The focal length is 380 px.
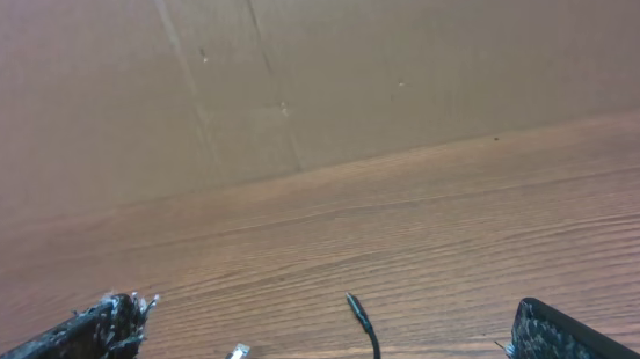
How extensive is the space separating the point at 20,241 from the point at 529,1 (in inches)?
38.09

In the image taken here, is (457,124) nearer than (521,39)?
No

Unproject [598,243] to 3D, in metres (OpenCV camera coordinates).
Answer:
(0.249, 0.057, 0.325)

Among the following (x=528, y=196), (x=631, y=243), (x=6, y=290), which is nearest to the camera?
(x=631, y=243)

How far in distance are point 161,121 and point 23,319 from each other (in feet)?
1.124

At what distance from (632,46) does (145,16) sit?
2.322 ft

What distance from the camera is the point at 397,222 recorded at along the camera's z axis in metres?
0.441

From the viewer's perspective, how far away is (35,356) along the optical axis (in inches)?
2.51

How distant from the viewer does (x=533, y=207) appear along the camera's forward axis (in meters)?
0.394

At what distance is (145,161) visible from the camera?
2.291 ft

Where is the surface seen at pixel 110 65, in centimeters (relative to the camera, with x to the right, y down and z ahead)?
(-34.4, -18.8, 62.7)

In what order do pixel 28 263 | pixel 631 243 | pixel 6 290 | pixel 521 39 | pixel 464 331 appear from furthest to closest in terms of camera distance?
pixel 28 263 → pixel 6 290 → pixel 521 39 → pixel 631 243 → pixel 464 331

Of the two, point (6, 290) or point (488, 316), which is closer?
point (488, 316)

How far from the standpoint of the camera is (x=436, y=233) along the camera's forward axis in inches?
15.86

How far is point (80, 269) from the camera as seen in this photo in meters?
0.565

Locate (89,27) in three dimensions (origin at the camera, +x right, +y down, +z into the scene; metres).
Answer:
(-0.366, -0.243, 0.605)

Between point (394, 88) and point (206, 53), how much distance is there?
29.9cm

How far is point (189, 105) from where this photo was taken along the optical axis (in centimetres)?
63.8

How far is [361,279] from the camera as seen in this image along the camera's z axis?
0.374m

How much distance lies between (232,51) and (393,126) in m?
0.279

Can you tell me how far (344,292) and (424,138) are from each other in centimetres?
32.8

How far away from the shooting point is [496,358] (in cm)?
26.2

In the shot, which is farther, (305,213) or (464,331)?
(305,213)
